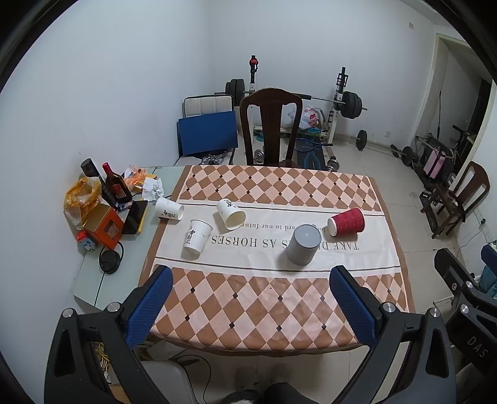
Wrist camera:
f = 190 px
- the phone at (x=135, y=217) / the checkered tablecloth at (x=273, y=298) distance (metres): 0.553
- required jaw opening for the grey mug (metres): 0.075
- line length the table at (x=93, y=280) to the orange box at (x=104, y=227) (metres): 0.201
